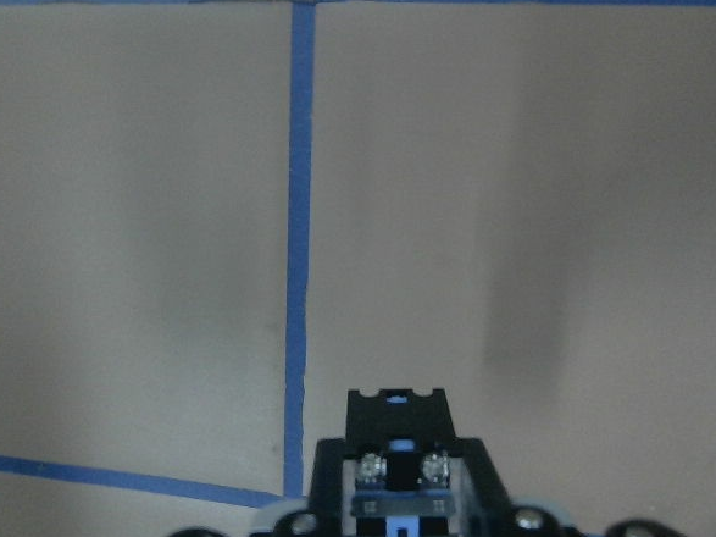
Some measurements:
The depth of the spot at pixel (248, 186) is 0.252 m.
From the viewpoint of this photo, the spot at pixel (223, 306) is 0.267 m away.
The spot at pixel (429, 77) lies at roughly 0.230 m from the camera.
The spot at pixel (461, 244) appears at a camera distance of 0.243 m.
